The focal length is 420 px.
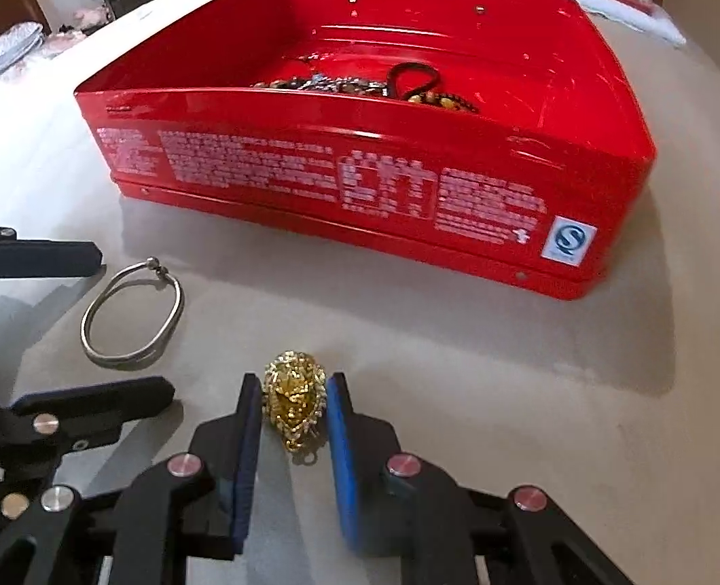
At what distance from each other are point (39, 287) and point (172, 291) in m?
0.079

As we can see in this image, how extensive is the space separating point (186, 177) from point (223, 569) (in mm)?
156

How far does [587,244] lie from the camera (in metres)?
0.128

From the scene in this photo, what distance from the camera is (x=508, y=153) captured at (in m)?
0.114

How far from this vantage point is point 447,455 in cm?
11.9

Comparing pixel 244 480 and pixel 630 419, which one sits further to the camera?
pixel 630 419

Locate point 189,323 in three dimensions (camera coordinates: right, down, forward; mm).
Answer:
(-64, 12, 148)

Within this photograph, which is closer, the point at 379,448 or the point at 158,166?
the point at 379,448

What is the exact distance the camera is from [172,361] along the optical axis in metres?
0.139

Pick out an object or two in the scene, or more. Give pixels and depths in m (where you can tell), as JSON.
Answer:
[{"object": "silver bangle", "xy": [133, 324]}, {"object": "red tin box", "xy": [361, 181], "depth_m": 0.142}, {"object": "gold pendant", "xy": [294, 397], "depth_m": 0.118}]

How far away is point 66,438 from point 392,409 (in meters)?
0.099

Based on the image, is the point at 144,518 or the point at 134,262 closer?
the point at 144,518

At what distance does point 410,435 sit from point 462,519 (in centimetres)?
5.7

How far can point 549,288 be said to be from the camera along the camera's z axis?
0.489ft

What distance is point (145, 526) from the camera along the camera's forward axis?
0.056m

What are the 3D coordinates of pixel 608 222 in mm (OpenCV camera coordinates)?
(83, -22, 118)

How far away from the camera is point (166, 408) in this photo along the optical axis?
0.127 metres

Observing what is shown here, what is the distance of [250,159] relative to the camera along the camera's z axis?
0.489 ft
